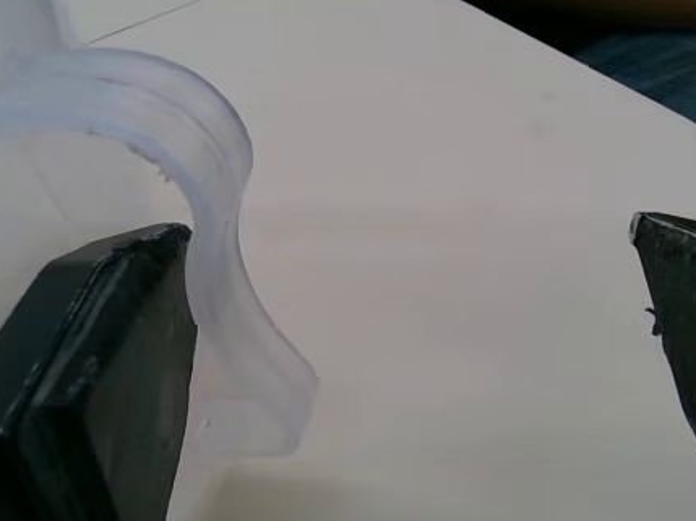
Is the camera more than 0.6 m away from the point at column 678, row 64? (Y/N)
N.
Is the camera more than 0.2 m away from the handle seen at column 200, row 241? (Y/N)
N.
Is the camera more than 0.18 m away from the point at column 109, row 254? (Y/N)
N.
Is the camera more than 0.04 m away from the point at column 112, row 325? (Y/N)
Y.
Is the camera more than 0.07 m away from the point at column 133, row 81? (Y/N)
Y.
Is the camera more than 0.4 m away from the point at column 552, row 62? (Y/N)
N.
